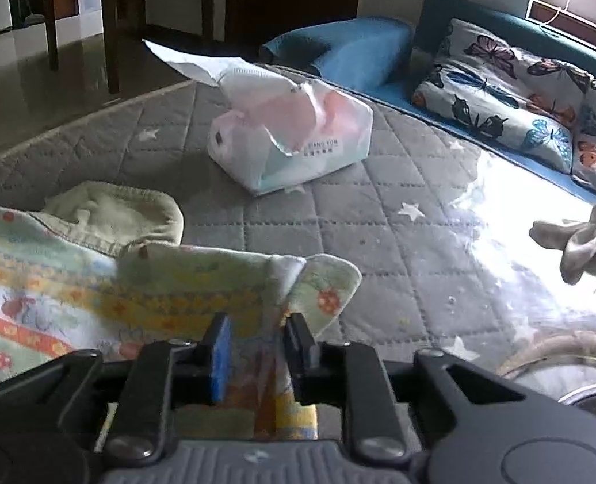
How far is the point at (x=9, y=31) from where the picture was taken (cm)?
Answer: The point at (x=9, y=31) sits about 305.5 cm away.
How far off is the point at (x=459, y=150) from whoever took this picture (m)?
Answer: It's 0.438 m away.
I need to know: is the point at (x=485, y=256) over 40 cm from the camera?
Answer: no
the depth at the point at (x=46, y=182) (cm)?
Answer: 31.4 cm.
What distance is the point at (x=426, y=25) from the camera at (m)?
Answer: About 1.504 m.
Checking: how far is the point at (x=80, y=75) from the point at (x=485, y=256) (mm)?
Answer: About 2626 mm apart.
